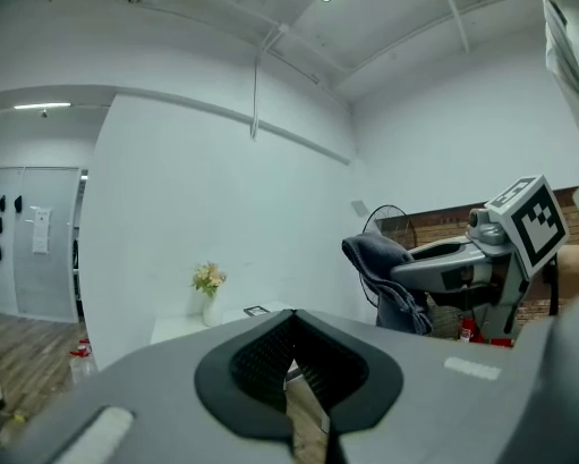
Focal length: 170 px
**What's the depth to point (261, 336)? Answer in a sentence.**
Point (261, 336) sits about 0.07 m away.

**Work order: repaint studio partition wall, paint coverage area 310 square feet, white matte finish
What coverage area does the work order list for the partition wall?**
310 square feet

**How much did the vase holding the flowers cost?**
The photo can't tell us what the vase cost.

**How far is it from the cloth at pixel (385, 273) over to point (372, 319)? Answer in a sentence.**
They're about 2.34 m apart.

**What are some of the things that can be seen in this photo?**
flowers in a vase, a dark cloth, a gripper with a black-and-white marker, white walls, a wooden floor

**Can you tell how far point (372, 319) is from the camera? Tell me briefly.**
About 1.99 m.

**quick q: the cloth at pixel (385, 273) farther from cam than point (188, 177)?**
no

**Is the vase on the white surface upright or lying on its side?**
upright

